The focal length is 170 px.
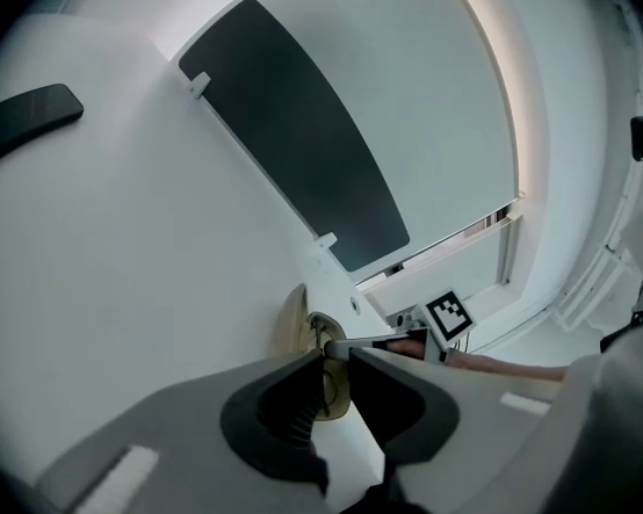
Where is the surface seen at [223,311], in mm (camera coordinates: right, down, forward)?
(-106, 57, 171)

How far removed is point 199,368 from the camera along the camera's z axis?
12.0cm

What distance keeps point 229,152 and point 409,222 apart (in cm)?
66.1

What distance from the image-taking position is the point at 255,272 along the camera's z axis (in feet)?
0.795

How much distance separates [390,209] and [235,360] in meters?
0.472

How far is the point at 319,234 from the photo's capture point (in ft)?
1.685

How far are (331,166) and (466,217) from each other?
0.685 metres

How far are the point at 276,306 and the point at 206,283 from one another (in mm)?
104

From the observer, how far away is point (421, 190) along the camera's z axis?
0.586 m

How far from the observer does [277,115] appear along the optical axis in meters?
0.328

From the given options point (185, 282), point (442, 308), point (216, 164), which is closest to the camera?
point (185, 282)

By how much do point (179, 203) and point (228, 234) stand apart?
0.074 metres

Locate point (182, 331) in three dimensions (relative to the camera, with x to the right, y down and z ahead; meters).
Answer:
(-0.123, 0.063, 0.126)

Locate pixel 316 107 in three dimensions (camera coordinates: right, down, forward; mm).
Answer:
(-17, -323, 316)

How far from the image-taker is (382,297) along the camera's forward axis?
3.380 feet

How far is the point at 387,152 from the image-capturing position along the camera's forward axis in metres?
0.505

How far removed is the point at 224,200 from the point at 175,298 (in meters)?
0.171

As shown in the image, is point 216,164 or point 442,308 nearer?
point 442,308

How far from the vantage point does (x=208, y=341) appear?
5.57 inches

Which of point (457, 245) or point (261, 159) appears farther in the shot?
point (457, 245)

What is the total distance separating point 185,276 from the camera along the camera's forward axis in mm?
152

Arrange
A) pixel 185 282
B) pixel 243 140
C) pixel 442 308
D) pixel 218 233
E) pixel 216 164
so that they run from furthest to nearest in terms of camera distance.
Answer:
pixel 243 140 > pixel 216 164 > pixel 218 233 > pixel 442 308 > pixel 185 282
